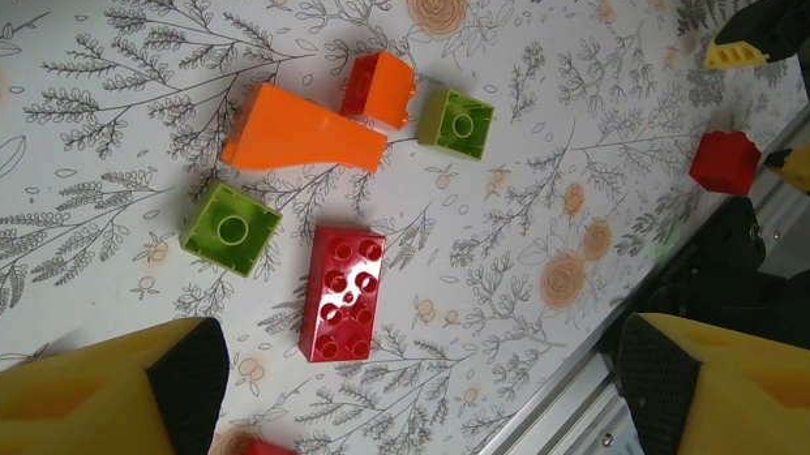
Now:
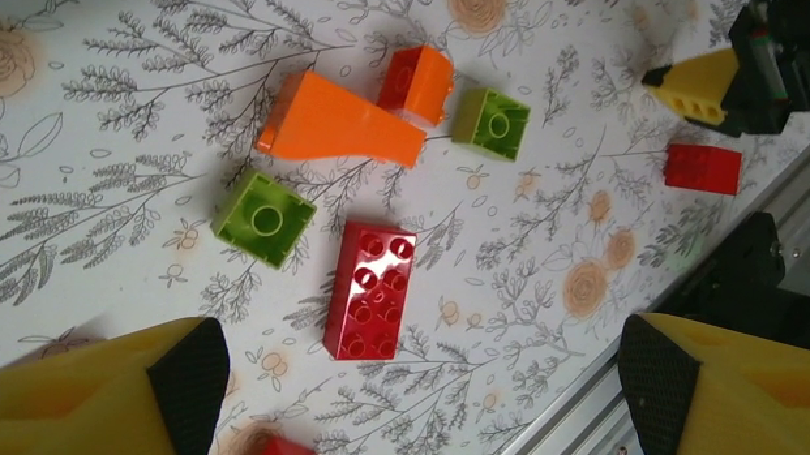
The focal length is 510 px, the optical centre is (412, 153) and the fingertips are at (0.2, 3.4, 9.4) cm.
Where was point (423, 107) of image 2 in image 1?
[384, 112]
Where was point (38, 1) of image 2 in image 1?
out of view
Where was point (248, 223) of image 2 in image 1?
[214, 233]
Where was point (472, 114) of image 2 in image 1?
[436, 115]
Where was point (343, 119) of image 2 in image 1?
[303, 128]
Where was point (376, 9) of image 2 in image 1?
[335, 18]
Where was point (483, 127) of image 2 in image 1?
[446, 128]
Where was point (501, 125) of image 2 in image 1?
[465, 125]
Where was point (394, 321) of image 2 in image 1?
[366, 322]
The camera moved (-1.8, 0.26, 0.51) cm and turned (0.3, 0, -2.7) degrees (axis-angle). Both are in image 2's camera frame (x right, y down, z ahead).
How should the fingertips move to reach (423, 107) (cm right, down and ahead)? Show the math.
Same point in image 1: (384, 112)
Lens distortion: small
Without the rotation = (384, 112) rotated by (-0.3, 0, 2.7) degrees = (386, 113)
Disparity in x = 386 - 423 = -37 px
Pixels from centre = 386 - 412 = -26 px
Depth = (focal length × move right - pixels from centre × move ahead) / disparity = (510 × (-1.8) - (-26) × 0.51) / (-37) = (-918 - (-13.26)) / (-37) = -904.74 / (-37) = 24.5 cm
Right of the camera = (x - centre x) × depth / focal length = (423 - 412) × 24.5 / 510 = 0.5 cm
Down from the camera = (y - centre y) × depth / focal length = (107 - 153) × 24.5 / 510 = -2.2 cm
Offset = (right, down, depth) - fingertips = (0.5, -2.2, 24.5) - (0.2, 3.4, 9.4) = (0.3, -5.6, 15.1) cm
Between the fingers? no
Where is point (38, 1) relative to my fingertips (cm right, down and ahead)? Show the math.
Same point in image 1: out of view, so can't triangulate
Depth by eye ≈ 19.0 cm
Right of the camera ≈ -14.2 cm
Down from the camera ≈ -5.7 cm
Offset = (right, down, depth) - fingertips = (-14.2, -5.7, 19.0) - (0.2, 3.4, 9.4) = (-14.4, -9.1, 9.6) cm
Between the fingers? no
